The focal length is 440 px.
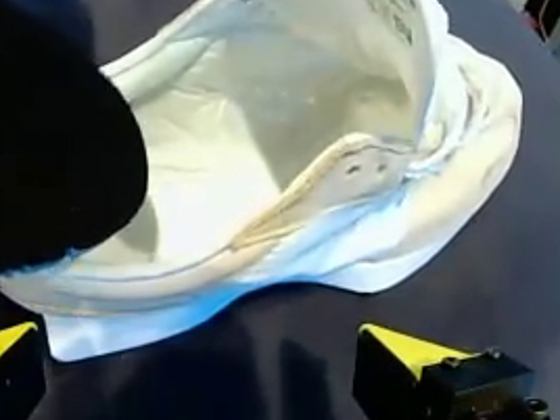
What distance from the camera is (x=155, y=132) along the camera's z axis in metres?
0.17

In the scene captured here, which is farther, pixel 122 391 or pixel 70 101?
pixel 122 391

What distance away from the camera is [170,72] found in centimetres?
15.6

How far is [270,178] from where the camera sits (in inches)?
8.13

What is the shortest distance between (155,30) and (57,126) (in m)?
0.21

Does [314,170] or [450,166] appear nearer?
[314,170]

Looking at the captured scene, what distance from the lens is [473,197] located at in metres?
0.20

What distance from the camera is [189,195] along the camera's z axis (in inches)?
7.32

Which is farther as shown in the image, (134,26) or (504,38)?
(504,38)

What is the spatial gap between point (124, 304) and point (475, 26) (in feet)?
1.17

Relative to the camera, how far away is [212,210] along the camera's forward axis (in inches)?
7.50

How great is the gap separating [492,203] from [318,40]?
0.17 meters

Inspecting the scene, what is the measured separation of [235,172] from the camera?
0.656 ft

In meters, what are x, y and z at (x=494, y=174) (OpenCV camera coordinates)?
(0.108, -0.015, 0.203)

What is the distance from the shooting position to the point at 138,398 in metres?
0.18

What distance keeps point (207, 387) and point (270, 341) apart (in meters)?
0.04

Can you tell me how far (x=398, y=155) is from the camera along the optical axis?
0.13 meters

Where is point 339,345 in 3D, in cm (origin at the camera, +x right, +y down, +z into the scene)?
(3.1, 6.6, 20.9)

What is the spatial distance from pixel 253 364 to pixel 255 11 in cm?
15.1

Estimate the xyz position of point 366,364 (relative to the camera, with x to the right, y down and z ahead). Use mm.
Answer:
(23, 39, 106)

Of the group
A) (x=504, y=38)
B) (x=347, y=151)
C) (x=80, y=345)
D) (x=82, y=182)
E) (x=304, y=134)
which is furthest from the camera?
(x=504, y=38)

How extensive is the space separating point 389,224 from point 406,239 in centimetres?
1.5

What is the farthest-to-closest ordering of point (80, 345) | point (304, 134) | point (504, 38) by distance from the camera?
1. point (504, 38)
2. point (304, 134)
3. point (80, 345)
